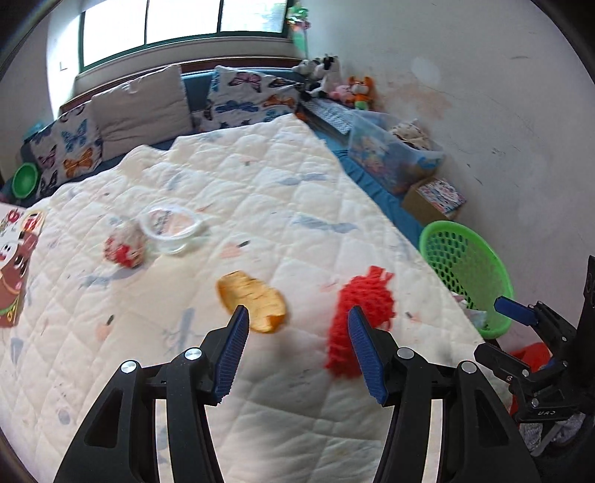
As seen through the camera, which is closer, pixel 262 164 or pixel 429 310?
pixel 429 310

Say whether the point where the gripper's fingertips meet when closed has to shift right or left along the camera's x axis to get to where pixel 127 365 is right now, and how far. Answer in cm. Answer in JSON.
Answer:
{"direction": "left", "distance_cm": 6.4}

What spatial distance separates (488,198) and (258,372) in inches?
42.26

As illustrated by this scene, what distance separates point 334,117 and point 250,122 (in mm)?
491

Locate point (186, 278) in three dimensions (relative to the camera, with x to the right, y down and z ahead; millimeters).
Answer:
(-118, 27, 224)

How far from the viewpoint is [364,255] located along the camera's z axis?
27.8cm

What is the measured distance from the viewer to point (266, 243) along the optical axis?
0.269 meters

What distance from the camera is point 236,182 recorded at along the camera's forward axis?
33.5 centimetres

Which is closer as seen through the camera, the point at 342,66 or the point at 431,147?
the point at 431,147

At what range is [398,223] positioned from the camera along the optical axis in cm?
80.3

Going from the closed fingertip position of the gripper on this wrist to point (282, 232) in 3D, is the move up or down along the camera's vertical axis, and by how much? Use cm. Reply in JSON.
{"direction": "up", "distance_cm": 6.0}

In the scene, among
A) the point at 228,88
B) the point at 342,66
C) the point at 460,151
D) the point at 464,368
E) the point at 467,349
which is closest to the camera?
the point at 464,368

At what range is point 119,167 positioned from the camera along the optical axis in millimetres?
335

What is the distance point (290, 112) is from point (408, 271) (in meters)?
1.354

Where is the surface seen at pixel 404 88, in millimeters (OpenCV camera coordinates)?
(572, -879, 886)

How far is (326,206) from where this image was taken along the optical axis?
0.326 m

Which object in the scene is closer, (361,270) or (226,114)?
(361,270)

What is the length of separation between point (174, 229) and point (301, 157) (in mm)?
272

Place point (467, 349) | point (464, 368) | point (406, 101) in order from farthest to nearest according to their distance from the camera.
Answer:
1. point (406, 101)
2. point (467, 349)
3. point (464, 368)

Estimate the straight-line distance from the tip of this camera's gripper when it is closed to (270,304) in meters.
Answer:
0.075

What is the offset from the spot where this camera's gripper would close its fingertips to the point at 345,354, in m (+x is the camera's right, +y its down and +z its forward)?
(0.043, 0.055, 0.055)

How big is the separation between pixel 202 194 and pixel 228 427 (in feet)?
0.974

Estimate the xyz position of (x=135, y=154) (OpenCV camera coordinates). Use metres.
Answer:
(-0.321, -0.195, 0.340)

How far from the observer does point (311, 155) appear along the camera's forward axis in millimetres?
409

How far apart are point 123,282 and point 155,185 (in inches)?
7.21

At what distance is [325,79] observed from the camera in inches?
45.89

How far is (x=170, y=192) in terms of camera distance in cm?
30.6
